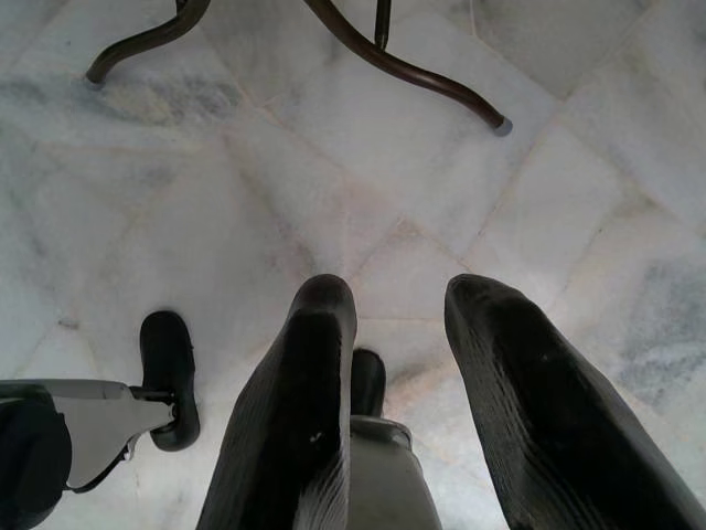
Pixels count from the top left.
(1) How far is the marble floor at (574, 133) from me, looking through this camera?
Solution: ~694 millimeters
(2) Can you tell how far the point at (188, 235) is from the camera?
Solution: ~682 millimeters
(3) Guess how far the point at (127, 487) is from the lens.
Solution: ~643 millimeters
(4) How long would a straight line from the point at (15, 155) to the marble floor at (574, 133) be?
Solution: ~881 millimeters
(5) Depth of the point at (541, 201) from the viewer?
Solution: ~681 millimeters
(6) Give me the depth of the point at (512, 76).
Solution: ~704 millimeters
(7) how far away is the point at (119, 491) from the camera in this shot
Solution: ~643 millimeters
